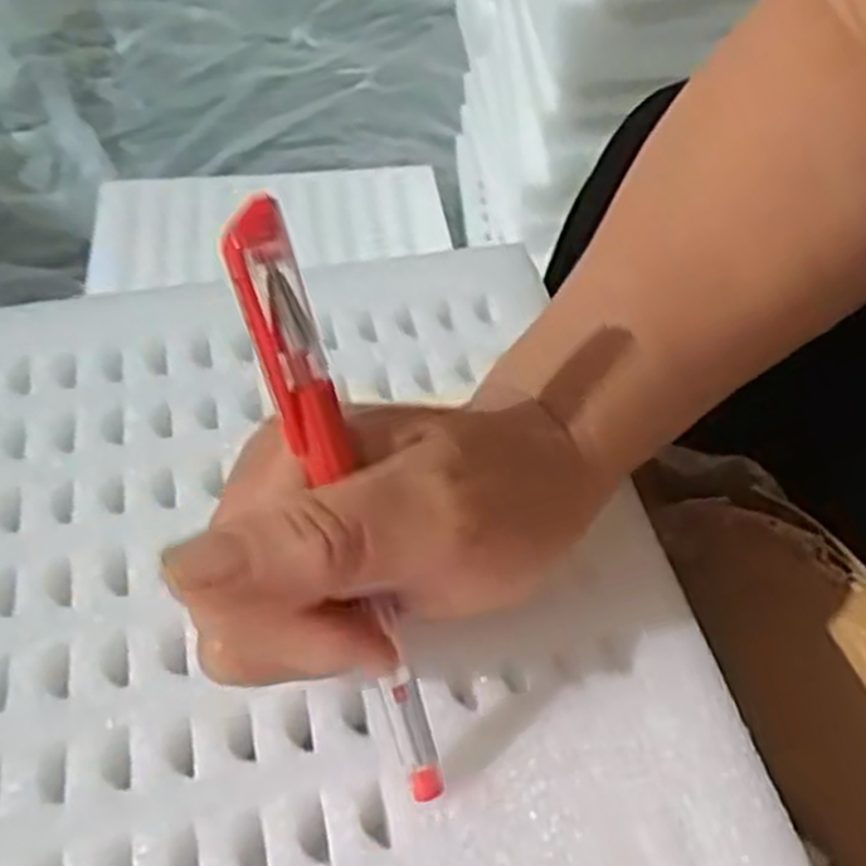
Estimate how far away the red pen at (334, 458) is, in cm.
21.5
